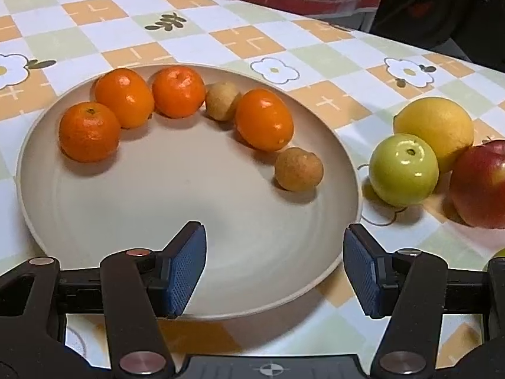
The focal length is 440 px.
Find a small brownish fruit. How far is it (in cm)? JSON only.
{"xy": [299, 170], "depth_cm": 25.9}
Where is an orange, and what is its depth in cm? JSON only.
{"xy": [263, 116], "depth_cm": 27.9}
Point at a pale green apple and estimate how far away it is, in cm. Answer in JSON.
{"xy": [404, 167], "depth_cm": 26.7}
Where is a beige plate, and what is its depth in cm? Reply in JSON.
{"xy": [276, 242], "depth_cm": 24.0}
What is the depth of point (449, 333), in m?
0.215
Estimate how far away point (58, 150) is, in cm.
24.2
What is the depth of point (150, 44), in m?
0.379
